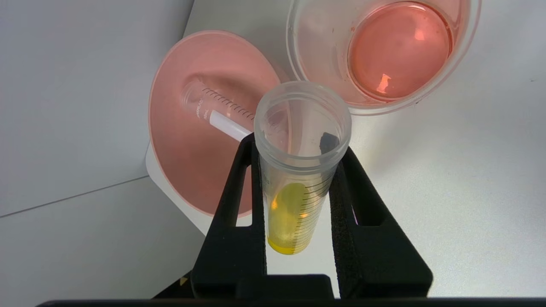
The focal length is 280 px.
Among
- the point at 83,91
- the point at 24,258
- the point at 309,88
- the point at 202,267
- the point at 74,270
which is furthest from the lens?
the point at 74,270

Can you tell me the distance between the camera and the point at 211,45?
0.223 m

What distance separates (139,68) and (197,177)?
14.1cm

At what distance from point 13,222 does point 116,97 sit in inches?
6.61

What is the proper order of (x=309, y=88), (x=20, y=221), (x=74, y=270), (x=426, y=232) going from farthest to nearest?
(x=74, y=270) > (x=20, y=221) > (x=426, y=232) > (x=309, y=88)

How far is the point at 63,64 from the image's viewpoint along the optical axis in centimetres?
23.9

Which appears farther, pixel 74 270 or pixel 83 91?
pixel 74 270

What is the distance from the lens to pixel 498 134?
19.0 cm

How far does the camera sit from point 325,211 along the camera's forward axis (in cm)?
27.3

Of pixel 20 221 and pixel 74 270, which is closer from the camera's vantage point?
pixel 20 221

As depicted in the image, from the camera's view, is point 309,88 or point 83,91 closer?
point 309,88

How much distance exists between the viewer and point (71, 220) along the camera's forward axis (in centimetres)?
34.6

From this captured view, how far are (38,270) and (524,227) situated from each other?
50.9 cm

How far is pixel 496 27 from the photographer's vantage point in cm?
18.0

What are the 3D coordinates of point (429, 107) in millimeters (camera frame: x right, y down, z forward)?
(121, -33, 208)

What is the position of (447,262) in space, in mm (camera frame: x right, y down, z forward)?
(144, 90, 221)

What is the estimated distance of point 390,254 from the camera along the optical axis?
0.226 ft

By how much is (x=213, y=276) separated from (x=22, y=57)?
256 mm

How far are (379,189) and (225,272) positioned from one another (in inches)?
7.98

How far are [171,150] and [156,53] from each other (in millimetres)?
119

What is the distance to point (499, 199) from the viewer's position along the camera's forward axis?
19.6 centimetres

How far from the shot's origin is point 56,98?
25.2 cm

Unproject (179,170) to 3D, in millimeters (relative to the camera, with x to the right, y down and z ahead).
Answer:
(-88, 19, 267)
